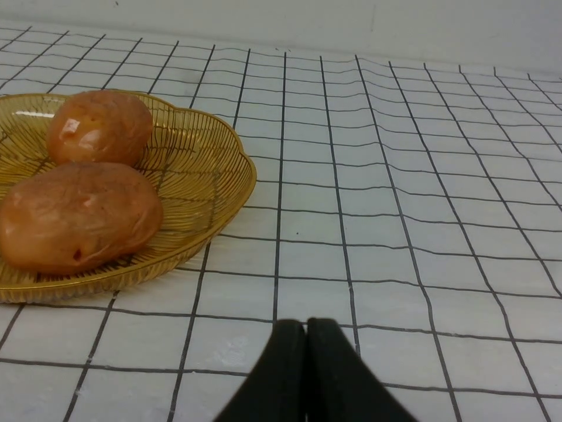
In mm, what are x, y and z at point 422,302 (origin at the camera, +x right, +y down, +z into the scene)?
(90, 58, 336)

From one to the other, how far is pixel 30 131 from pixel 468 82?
51.6cm

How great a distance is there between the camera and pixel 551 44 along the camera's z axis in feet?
2.349

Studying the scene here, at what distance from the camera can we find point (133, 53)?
26.14 inches

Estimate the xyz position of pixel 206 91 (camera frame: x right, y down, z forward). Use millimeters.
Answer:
(-83, -133, 593)

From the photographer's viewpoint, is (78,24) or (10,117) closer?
(10,117)

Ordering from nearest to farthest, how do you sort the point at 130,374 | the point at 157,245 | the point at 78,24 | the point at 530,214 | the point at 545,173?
1. the point at 130,374
2. the point at 157,245
3. the point at 530,214
4. the point at 545,173
5. the point at 78,24

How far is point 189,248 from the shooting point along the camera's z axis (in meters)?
0.304

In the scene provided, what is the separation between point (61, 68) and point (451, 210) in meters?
0.450

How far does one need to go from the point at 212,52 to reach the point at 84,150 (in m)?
0.366

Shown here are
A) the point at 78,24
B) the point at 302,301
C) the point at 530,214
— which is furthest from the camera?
the point at 78,24

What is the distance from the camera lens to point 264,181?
44.3 cm

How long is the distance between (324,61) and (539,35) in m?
0.289

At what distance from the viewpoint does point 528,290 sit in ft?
1.164

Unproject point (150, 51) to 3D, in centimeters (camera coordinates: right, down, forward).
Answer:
(-16.4, -20.1, 67.7)

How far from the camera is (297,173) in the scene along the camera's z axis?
1.508 ft

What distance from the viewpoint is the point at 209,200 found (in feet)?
1.330

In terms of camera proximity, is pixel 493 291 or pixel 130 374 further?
pixel 493 291

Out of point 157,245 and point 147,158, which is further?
point 147,158

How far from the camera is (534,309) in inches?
13.36

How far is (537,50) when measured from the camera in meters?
0.722

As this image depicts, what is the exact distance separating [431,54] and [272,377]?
0.721 metres

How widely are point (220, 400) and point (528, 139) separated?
0.443m
